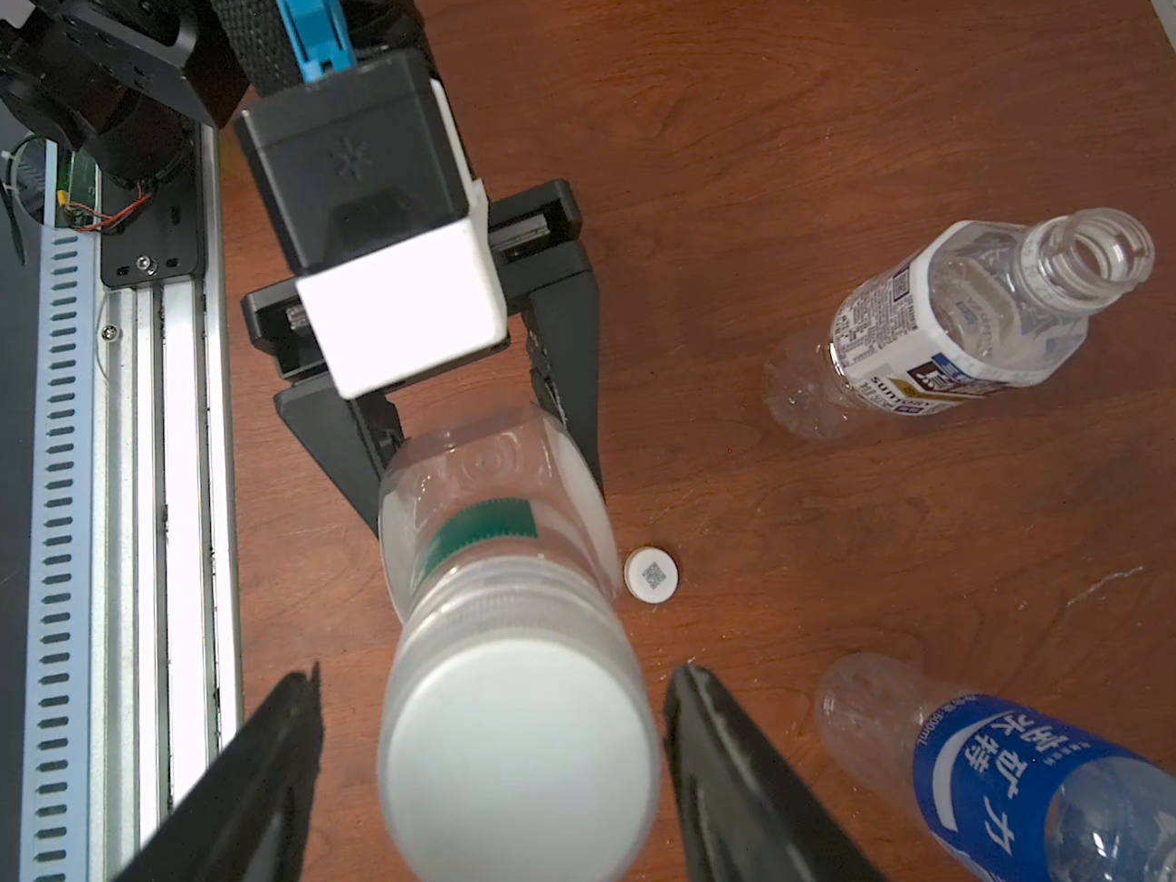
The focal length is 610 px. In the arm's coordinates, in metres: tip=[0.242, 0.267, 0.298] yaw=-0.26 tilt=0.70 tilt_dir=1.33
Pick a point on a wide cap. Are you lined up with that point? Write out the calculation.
Wide cap: pixel (521, 771)
Going straight down, the gripper lands at: (502, 710)
Gap right in the picture ≈ 0.003 m
Gap up in the picture ≈ -0.003 m
Picture right, in the arm's axes = (cos(yaw), sin(yaw)) = (cos(-0.26), sin(-0.26)) = (0.966, -0.257)
Picture up, in the arm's axes = (-sin(yaw), cos(yaw)) = (0.257, 0.966)
Move = gap right * picture right + gap up * picture up = 0.003 * (0.966, -0.257) + (-0.003) * (0.257, 0.966) = (0.002, -0.004) m
New position = tip + move = (0.242, 0.267) + (0.002, -0.004) = (0.244, 0.263) m
Distance to move = sqrt(0.002^2 + (-0.004)^2) = 0.004 m
Lined up (within 0.02 m)? 0.004 < 0.02, so yes
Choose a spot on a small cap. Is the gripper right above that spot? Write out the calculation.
Small cap: pixel (652, 575)
Going straight down, the gripper lands at: (502, 710)
Gap right in the picture ≈ 0.087 m
Gap up in the picture ≈ -0.004 m
Picture right, in the arm's axes = (cos(yaw), sin(yaw)) = (cos(-0.26), sin(-0.26)) = (0.966, -0.257)
Picture up, in the arm's axes = (-sin(yaw), cos(yaw)) = (0.257, 0.966)
Move = gap right * picture right + gap up * picture up = 0.087 * (0.966, -0.257) + (-0.004) * (0.257, 0.966) = (0.083, -0.026) m
New position = tip + move = (0.242, 0.267) + (0.083, -0.026) = (0.325, 0.241) m
Distance to move = sqrt(0.083^2 + (-0.026)^2) = 0.087 m
Lined up (within 0.02 m)? 0.087 >= 0.02, so no
